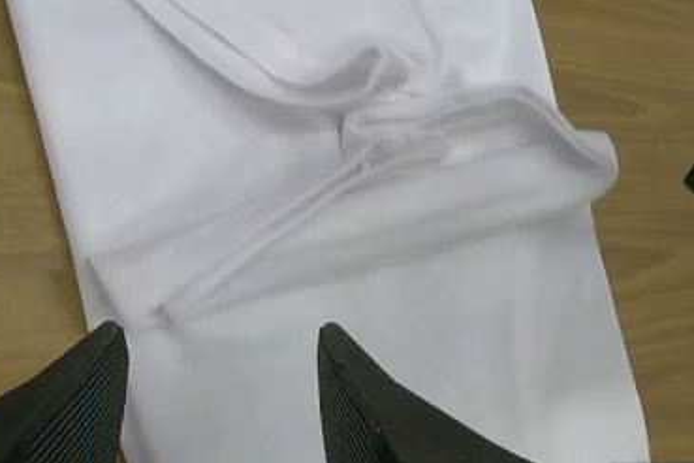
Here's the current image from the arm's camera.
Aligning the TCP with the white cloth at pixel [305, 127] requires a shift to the right.
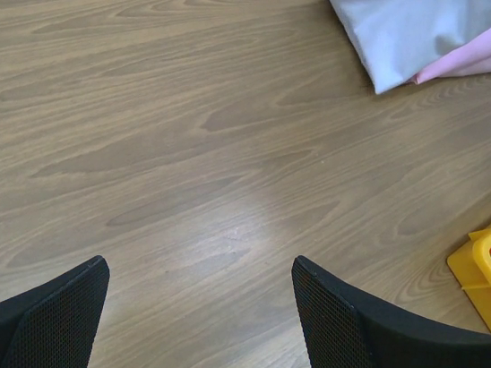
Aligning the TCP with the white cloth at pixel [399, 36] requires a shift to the right.
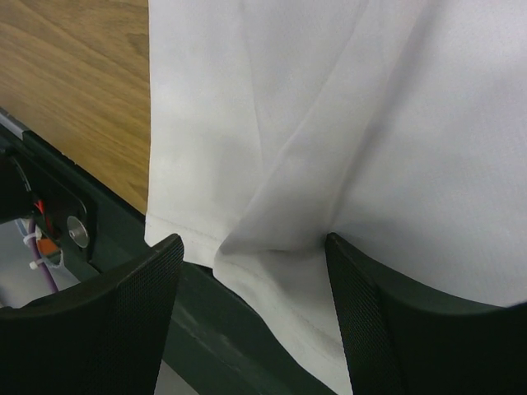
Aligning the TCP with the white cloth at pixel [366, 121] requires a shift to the right.
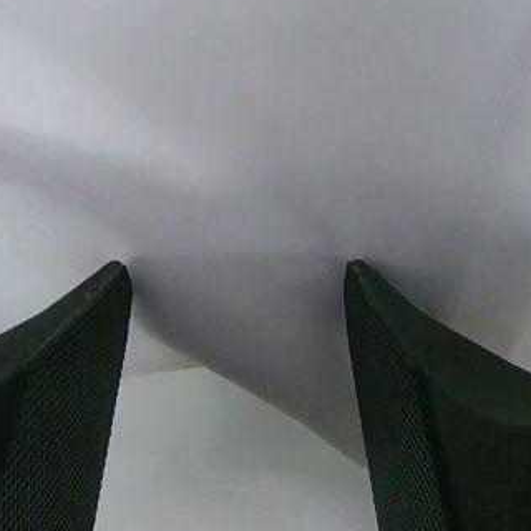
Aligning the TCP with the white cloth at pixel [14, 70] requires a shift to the left.
